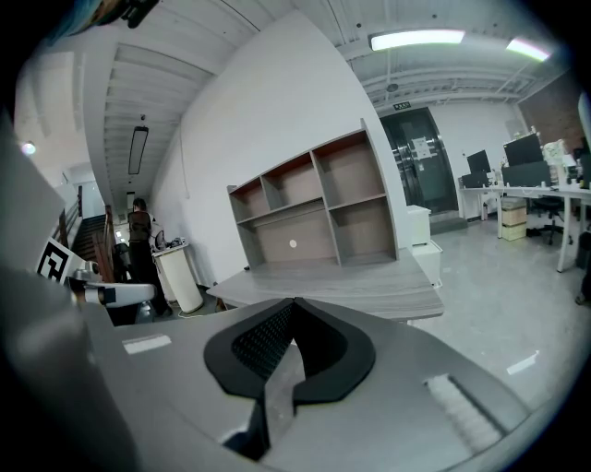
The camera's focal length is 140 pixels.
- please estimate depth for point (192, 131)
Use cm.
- 118.3cm.
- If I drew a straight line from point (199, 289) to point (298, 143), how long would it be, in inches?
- 91.8in.
